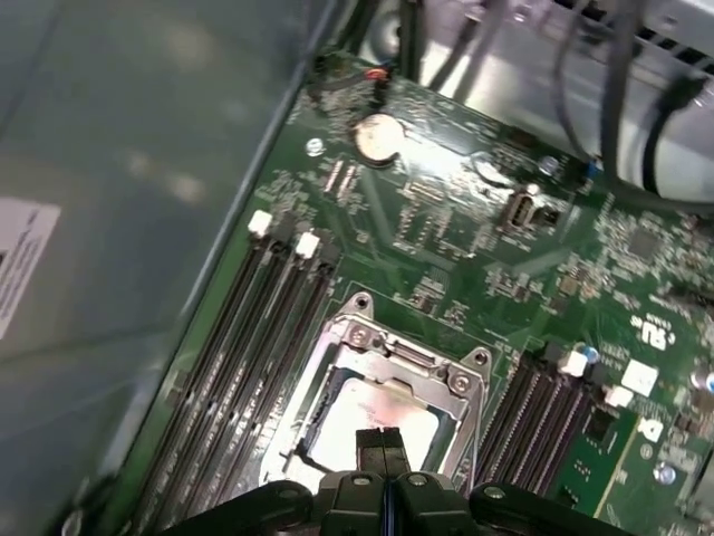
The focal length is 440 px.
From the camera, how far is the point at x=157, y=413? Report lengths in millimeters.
186
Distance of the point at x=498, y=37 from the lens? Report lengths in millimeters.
206
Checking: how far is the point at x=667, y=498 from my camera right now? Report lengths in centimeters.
18.7
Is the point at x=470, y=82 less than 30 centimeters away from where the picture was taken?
Yes.
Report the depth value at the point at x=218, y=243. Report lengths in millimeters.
183
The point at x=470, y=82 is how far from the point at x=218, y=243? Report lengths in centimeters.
13.7
